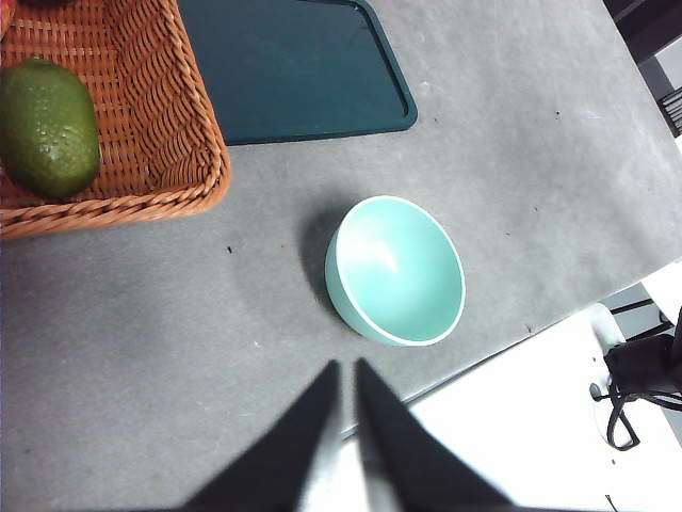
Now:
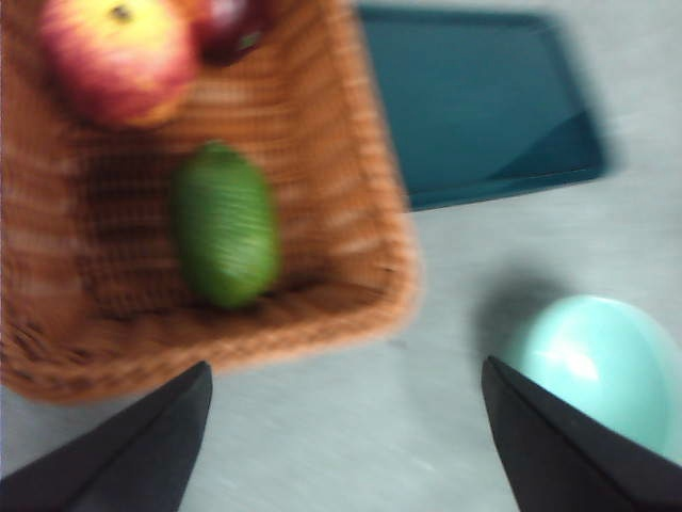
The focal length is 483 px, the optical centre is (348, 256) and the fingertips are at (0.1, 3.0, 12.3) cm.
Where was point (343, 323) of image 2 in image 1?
[167, 199]
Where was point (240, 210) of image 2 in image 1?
[60, 102]
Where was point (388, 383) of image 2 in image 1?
[220, 280]
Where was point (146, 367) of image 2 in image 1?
out of view
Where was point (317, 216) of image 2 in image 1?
[141, 135]
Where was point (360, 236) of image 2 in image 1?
[179, 142]
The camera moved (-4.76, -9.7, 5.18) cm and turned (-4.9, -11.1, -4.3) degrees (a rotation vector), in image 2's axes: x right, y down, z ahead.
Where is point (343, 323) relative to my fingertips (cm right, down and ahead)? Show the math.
In image 1: (167, 199)
Lens distortion: small
With the camera's turn undone = (167, 199) rotated by (4.9, 11.1, 4.3) degrees = (272, 151)
Parallax in y = 151 − 323 = -172 px
Pixels from centre = 151 − 256 = -105 px
Depth = (focal length × move down − pixels from centre × move ahead) / parallax = (483 × (-9.7) − (-105) × 5.18) / (-172) = (-4685.1 − (-543.9)) / (-172) = -4141.2 / (-172) = 24.1 cm
Right of the camera = (x − centre x) × depth / focal length = (343 − 348) × 24.1 / 483 = -0.2 cm
Down from the camera = (y − centre y) × depth / focal length = (323 − 256) × 24.1 / 483 = 3.3 cm
From the fingertips = (right, down, depth) − fingertips = (-0.2, 3.3, 24.1) − (0.1, 3.0, 12.3) = (-0.3, 0.3, 11.8) cm
Would closing now pinch that exact spot? no
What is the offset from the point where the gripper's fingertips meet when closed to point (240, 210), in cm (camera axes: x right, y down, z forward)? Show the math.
In image 1: (60, 102)
Lens distortion: small
With the camera's turn undone = (60, 102) rotated by (4.9, 11.1, 4.3) degrees = (181, 54)
Parallax in y = 54 − 210 = -156 px
Pixels from centre = 54 − 256 = -202 px
Depth = (focal length × move down − pixels from centre × move ahead) / parallax = (483 × (-9.7) − (-202) × 5.18) / (-156) = (-4685.1 − (-1046.36)) / (-156) = -3638.74 / (-156) = 23.3 cm
Right of the camera = (x − centre x) × depth / focal length = (240 − 348) × 23.3 / 483 = -5.2 cm
Down from the camera = (y − centre y) × depth / focal length = (210 − 256) × 23.3 / 483 = -2.2 cm
From the fingertips = (right, down, depth) − fingertips = (-5.2, -2.2, 23.3) − (0.1, 3.0, 12.3) = (-5.3, -5.2, 11.0) cm
Would closing now pinch that exact spot? no
